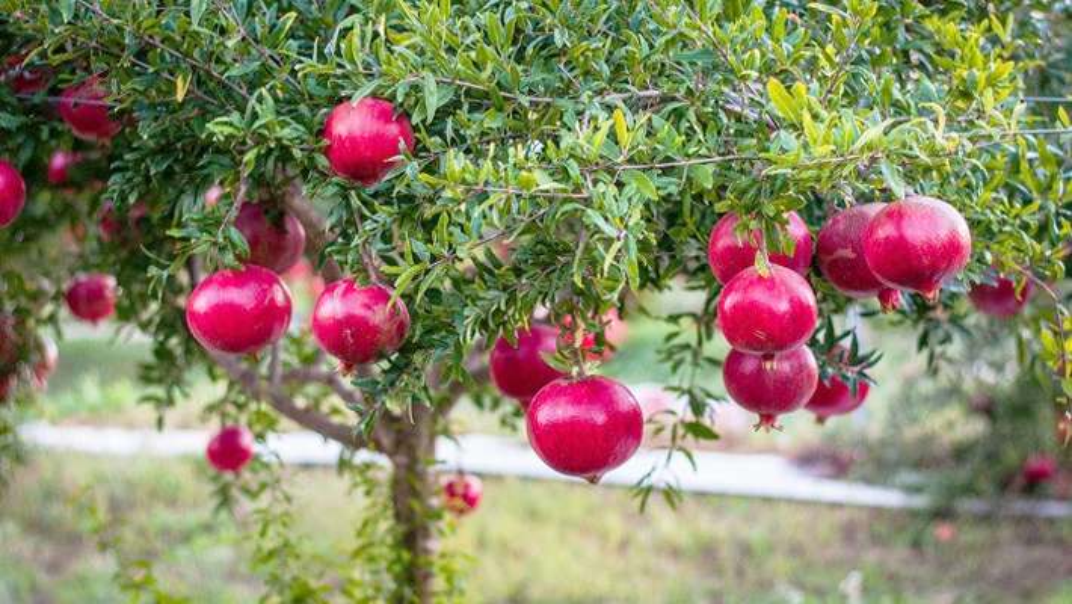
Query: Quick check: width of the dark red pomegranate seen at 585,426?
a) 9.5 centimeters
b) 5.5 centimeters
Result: a
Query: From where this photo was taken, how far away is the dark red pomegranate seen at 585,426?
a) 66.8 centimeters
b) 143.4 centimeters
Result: b
